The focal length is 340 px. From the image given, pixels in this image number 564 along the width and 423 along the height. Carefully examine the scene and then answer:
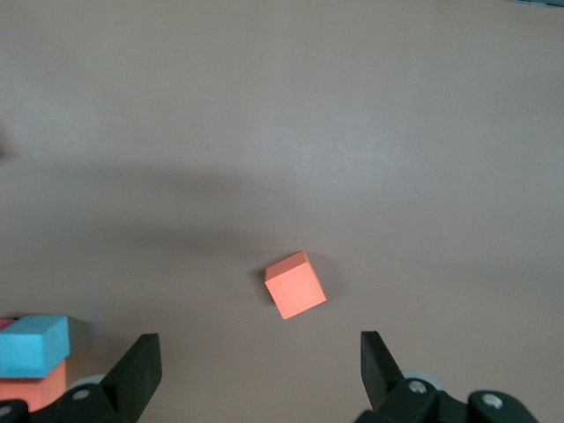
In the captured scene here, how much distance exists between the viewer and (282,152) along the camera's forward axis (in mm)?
482

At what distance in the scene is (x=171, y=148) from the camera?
475 millimetres

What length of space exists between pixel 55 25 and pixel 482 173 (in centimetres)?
62.5

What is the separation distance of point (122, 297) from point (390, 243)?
0.406 meters

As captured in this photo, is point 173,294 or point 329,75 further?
point 173,294

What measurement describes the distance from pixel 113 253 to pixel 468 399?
0.495 meters

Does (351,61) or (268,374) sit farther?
(268,374)

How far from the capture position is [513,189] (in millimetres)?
503

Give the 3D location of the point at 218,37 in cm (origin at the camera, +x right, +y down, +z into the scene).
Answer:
(-8.9, -23.7, 45.7)

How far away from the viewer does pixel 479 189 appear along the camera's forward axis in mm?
501

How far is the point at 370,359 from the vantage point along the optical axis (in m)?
0.131

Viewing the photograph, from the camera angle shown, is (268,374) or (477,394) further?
(268,374)

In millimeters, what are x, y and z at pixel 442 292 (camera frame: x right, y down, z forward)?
(244, 121, 520)

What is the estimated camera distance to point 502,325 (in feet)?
1.745

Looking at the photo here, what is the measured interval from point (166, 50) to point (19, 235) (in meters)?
0.335

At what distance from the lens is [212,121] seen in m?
0.472

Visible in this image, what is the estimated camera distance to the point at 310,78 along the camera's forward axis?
1.541 ft

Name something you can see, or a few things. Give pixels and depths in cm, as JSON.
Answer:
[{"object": "lone orange block", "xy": [295, 285], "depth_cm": 44.8}]
